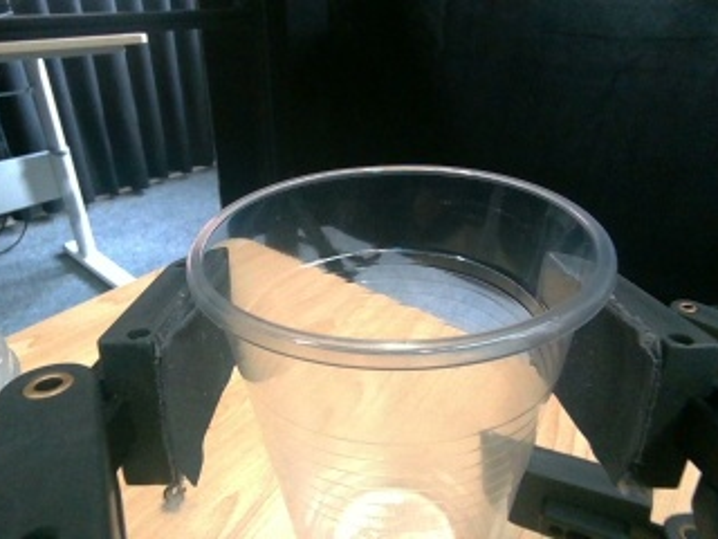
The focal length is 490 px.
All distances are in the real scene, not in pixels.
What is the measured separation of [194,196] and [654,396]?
91.37 inches

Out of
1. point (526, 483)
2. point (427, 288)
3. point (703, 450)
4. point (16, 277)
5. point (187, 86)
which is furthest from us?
point (187, 86)

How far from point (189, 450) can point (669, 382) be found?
0.249 feet

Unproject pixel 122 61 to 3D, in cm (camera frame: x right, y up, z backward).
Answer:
(-98.3, 86.1, -196.9)

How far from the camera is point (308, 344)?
65 millimetres

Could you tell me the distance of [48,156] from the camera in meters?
1.47

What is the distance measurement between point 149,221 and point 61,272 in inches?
17.38

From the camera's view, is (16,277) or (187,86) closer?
(16,277)

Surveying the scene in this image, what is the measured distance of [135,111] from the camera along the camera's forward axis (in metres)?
2.10

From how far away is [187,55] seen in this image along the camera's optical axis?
223.2 centimetres

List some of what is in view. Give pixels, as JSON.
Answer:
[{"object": "clear plastic cup", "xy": [402, 337]}]

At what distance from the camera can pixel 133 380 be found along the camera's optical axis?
0.07 m

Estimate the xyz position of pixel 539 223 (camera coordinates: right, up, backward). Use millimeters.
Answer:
(38, 10, -104)

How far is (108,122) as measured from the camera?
204.1 centimetres

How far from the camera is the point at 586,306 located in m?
0.07

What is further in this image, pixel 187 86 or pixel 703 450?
pixel 187 86

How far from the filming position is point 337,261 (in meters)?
0.14
